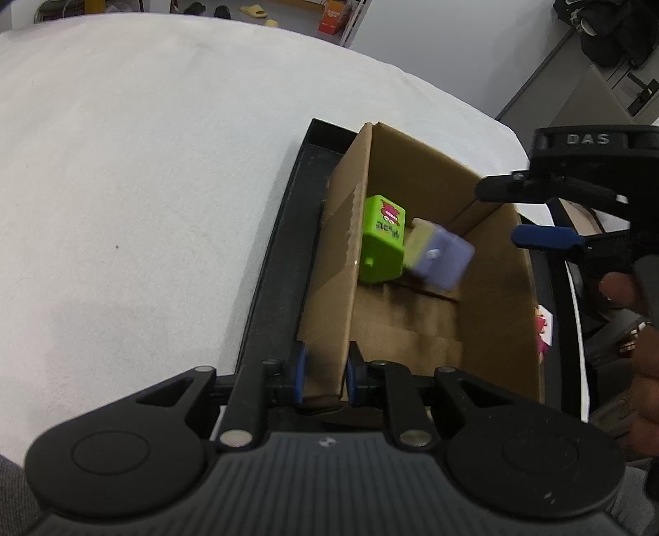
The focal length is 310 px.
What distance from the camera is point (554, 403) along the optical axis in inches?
10.72

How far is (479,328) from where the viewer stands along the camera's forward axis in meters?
0.227

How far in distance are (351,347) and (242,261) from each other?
12.8 centimetres

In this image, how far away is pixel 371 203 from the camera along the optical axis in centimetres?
21.9

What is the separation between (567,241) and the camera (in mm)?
143

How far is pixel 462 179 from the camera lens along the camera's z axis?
0.226m

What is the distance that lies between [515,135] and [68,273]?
31.47 inches

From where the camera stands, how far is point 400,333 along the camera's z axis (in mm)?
227

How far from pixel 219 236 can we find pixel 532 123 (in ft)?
4.725

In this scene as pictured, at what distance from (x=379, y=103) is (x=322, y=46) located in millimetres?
196

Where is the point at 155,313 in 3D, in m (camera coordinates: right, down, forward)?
(-0.116, 0.025, 0.184)

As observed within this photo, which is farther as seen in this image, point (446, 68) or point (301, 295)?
point (446, 68)

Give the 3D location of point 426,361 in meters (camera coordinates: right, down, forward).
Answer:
(0.076, 0.066, 0.223)

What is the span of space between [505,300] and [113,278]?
290 mm

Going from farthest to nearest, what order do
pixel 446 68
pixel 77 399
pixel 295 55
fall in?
pixel 446 68
pixel 295 55
pixel 77 399

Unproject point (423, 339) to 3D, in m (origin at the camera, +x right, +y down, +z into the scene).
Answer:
(0.074, 0.050, 0.231)

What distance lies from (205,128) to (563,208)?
63.3 centimetres

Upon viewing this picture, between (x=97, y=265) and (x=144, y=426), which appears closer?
(x=144, y=426)

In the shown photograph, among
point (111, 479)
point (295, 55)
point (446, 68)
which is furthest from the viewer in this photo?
point (446, 68)

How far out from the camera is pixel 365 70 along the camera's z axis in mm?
459

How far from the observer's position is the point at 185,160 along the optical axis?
249 mm

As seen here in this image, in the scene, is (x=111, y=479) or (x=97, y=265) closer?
(x=111, y=479)

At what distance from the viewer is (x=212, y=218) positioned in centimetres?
23.2
